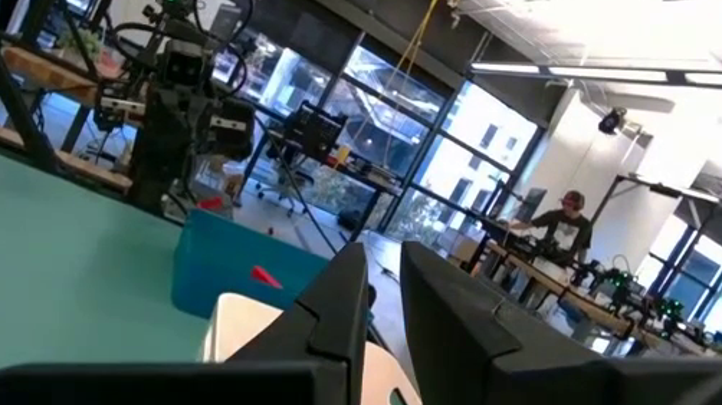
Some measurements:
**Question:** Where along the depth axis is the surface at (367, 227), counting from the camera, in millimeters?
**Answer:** In this image, the depth of the surface at (367, 227) is roughly 4939 mm.

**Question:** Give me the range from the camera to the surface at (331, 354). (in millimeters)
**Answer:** The distance between the lens and the surface at (331, 354) is 60 mm.

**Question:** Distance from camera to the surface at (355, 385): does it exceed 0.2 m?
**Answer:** no

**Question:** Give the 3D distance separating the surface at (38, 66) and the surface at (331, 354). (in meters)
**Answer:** The segment joining the surface at (38, 66) and the surface at (331, 354) has a length of 1.804 m.

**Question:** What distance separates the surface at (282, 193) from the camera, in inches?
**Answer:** The distance between the lens and the surface at (282, 193) is 180.9 in.

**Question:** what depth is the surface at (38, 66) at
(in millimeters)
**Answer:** The surface at (38, 66) has a depth from the camera of 1457 mm.

